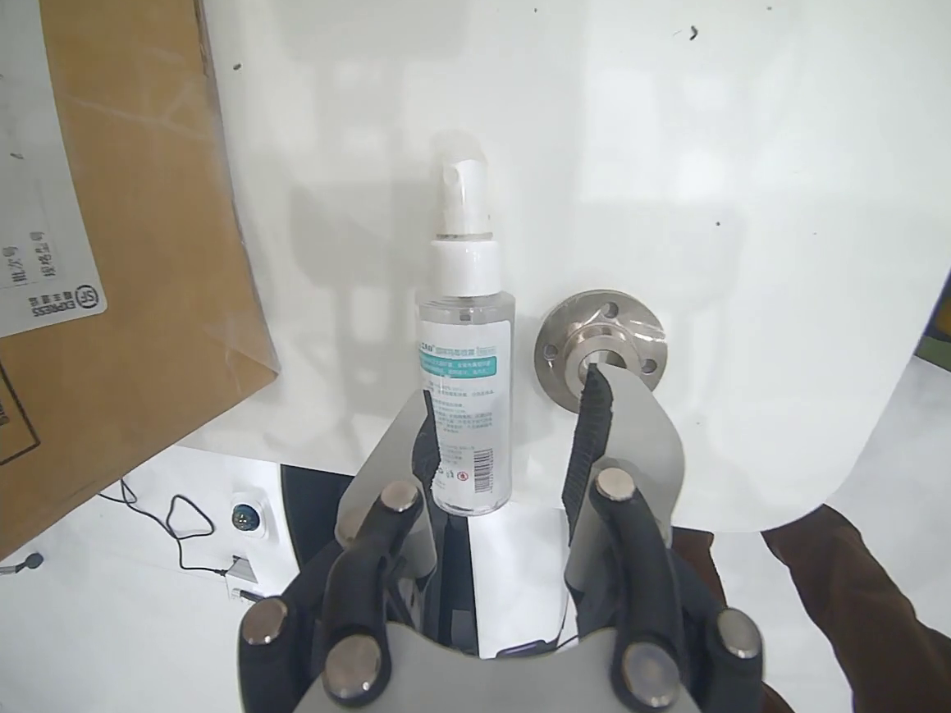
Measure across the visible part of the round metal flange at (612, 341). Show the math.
Actual span: about 5.6 cm
Opposite edges: (533, 366), (662, 326)
Apparent span = sqrt((662 - 533)^2 + (366 - 326)^2) = 135 px
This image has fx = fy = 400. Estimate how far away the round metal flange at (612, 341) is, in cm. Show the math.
Depth = focal length * actual span / apparent span = 400 * 5.6 / 135 = 16.6 cm
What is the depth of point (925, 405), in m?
0.770
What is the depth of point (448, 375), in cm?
14.7
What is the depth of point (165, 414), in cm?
14.1
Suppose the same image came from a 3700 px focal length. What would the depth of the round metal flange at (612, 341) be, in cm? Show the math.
Depth = focal length * actual span / apparent span = 3700 * 5.6 / 135 = 153.5 cm
